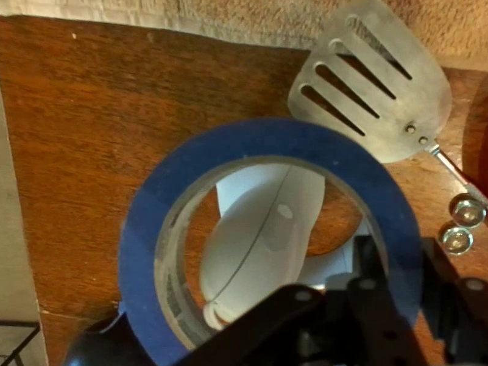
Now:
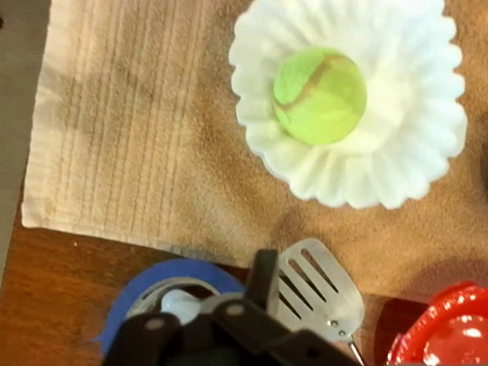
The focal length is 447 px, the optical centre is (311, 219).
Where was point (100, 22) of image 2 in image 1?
out of view
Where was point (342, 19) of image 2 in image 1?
out of view
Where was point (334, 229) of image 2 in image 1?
out of view
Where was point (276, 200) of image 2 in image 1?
out of view
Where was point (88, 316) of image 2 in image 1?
[117, 133]
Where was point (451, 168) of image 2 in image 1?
out of view
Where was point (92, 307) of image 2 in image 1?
[118, 122]
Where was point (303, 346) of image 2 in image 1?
on the gripper
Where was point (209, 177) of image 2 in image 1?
out of view
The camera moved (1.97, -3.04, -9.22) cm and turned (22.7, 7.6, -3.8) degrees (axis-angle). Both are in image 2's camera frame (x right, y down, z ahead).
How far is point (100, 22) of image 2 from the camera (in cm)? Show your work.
In image 1: out of view, so can't triangulate
Depth ≈ 32.6 cm
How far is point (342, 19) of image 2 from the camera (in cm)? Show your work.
In image 1: out of view, so can't triangulate
Depth ≈ 29.5 cm
